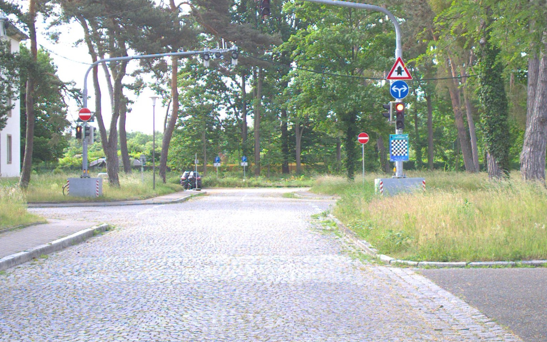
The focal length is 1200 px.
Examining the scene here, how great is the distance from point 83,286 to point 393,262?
21.1 feet

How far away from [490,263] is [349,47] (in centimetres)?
5044

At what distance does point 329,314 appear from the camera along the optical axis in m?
12.4

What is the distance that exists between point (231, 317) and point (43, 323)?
187 cm

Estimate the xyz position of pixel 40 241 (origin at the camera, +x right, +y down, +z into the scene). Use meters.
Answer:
(-4.56, 1.38, 23.57)

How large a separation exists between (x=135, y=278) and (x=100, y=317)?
13.6ft

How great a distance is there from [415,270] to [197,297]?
19.4 feet

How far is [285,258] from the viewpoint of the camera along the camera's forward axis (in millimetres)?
19693

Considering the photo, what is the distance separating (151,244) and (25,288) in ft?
28.3

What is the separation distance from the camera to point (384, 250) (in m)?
21.8

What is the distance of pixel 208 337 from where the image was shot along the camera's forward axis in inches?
419

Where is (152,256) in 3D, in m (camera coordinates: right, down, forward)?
(-2.09, 1.47, 20.79)

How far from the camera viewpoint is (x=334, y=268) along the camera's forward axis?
704 inches

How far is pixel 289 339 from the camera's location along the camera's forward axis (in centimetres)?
1062

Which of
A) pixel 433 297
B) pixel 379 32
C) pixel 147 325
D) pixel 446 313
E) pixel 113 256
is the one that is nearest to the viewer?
pixel 147 325

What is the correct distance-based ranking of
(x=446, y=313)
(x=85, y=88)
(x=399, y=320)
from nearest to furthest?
(x=399, y=320) < (x=446, y=313) < (x=85, y=88)

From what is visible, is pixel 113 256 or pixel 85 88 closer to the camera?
pixel 113 256

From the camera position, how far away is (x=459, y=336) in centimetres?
1130

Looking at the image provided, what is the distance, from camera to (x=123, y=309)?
12.8 m

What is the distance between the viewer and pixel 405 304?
44.7ft

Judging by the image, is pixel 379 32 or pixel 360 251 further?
pixel 379 32

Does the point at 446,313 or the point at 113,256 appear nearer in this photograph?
the point at 446,313

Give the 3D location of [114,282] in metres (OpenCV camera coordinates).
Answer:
(-2.08, 1.45, 15.76)
